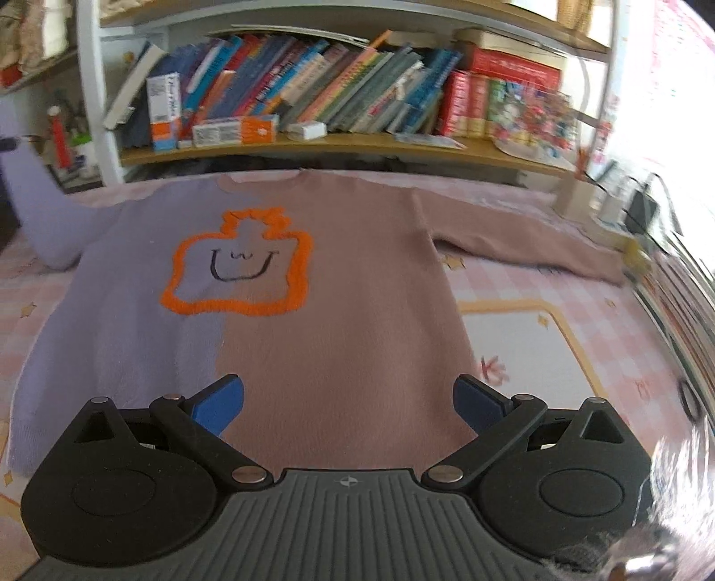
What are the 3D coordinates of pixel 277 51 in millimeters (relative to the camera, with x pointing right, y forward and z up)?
(-114, 442, 415)

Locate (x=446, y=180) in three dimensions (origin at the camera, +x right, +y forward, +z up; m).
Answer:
(0.164, 0.504, 0.190)

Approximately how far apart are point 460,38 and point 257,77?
15.72 inches

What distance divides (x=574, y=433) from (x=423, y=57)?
2.060 feet

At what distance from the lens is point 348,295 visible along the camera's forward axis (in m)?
0.276

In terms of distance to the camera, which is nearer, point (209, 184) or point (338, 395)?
point (338, 395)

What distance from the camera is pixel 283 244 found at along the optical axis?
0.331 m

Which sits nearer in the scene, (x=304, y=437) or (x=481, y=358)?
(x=304, y=437)

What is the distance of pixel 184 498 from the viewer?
4.6cm

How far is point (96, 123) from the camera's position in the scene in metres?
0.406

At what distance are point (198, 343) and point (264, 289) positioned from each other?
0.248 feet

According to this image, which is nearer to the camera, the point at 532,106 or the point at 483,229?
the point at 483,229

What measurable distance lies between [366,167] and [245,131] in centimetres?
32.0

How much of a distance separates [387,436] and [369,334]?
0.081 meters

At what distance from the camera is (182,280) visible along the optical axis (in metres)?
0.282

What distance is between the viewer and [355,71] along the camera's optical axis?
0.479 meters

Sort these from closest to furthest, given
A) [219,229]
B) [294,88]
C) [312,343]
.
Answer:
[312,343] < [219,229] < [294,88]

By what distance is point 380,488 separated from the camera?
53 mm

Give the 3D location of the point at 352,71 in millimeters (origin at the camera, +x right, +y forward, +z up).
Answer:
(13, 479, 388)

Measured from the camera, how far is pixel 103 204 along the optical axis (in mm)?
434

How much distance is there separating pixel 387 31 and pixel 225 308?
1.723ft

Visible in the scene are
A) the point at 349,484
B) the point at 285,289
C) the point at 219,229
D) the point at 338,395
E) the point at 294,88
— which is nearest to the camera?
the point at 349,484

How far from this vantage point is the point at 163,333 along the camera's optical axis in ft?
0.765
